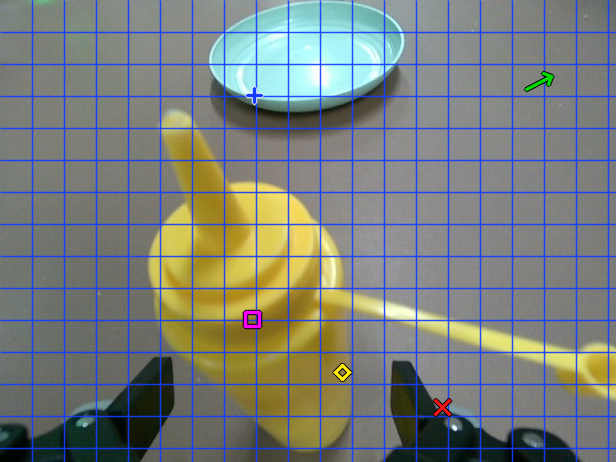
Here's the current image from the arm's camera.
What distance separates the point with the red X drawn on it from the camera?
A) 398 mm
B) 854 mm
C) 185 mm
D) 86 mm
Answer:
C
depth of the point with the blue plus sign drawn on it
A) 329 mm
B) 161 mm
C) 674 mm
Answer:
A
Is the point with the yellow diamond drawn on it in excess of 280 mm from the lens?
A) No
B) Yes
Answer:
A
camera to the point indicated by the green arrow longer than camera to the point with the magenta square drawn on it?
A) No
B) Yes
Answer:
B
